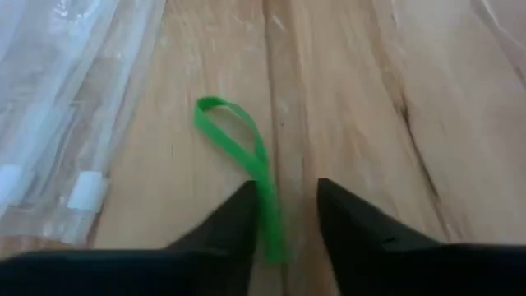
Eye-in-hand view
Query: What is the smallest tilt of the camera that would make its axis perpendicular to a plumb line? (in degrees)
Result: 66 deg
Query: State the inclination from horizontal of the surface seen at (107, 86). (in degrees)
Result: 0 deg
